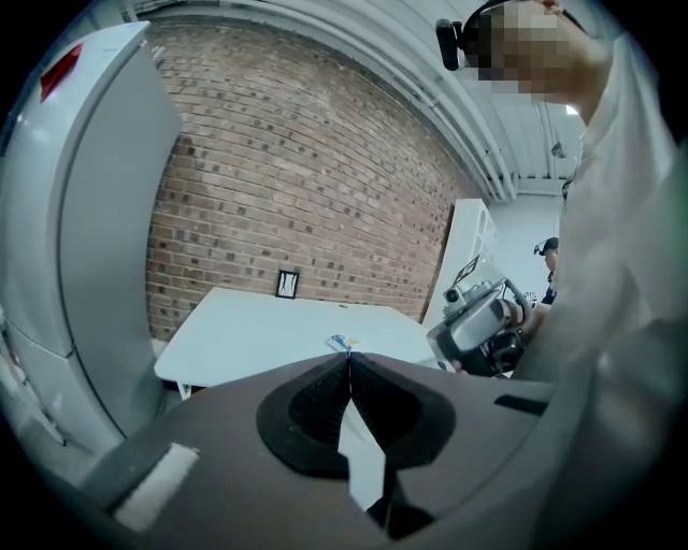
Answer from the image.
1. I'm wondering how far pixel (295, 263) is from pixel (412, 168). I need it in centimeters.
117.8 centimeters
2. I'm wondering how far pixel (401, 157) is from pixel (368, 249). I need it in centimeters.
78.7 centimeters
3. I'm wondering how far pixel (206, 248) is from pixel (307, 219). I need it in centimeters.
55.4 centimeters
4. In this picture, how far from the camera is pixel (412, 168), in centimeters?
113.2 centimeters
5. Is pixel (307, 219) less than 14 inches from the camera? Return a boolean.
false
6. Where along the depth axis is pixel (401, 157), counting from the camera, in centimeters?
106.3 centimeters
